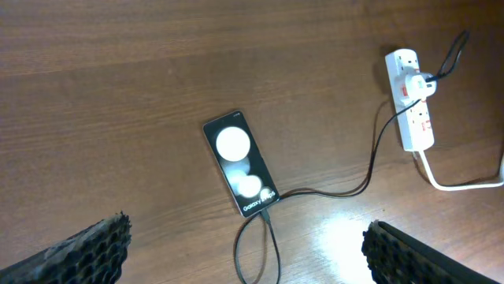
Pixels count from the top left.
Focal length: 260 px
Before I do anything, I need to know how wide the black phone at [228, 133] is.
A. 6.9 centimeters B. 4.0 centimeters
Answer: A. 6.9 centimeters
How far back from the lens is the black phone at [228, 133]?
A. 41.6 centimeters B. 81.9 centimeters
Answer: A. 41.6 centimeters
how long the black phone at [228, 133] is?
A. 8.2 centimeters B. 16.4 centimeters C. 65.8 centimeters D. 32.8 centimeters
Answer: B. 16.4 centimeters
